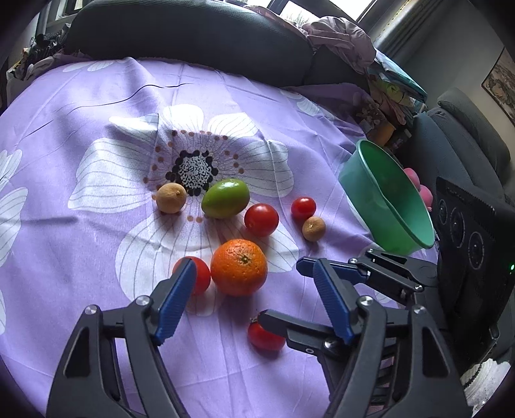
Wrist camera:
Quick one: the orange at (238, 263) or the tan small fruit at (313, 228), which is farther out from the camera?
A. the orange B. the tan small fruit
B
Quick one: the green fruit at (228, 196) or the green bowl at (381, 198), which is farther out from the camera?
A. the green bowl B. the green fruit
A
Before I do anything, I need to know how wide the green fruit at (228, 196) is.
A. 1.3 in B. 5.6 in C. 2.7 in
A
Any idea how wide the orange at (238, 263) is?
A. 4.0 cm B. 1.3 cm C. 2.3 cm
A
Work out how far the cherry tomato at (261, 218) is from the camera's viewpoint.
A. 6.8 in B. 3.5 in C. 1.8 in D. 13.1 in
A
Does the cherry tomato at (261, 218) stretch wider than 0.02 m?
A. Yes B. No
A
